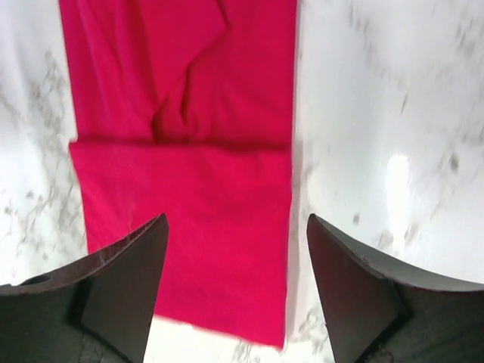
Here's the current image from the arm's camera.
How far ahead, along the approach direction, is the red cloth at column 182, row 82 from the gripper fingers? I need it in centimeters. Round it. 16 centimeters.
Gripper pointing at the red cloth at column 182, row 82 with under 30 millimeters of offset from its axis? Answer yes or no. no
